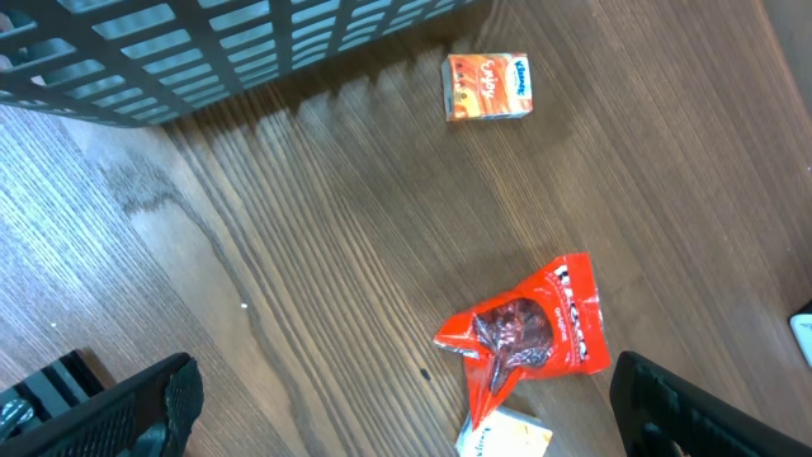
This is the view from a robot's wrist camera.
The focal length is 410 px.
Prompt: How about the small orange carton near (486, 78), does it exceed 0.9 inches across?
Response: yes

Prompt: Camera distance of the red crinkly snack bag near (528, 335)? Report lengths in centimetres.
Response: It's about 34.3 centimetres away.

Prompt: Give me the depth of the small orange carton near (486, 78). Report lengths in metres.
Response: The depth is 0.350 metres.

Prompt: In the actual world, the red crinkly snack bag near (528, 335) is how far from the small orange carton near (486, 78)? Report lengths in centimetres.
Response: That's roughly 22.0 centimetres.

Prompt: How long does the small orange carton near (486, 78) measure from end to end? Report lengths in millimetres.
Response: Estimated 78 millimetres.

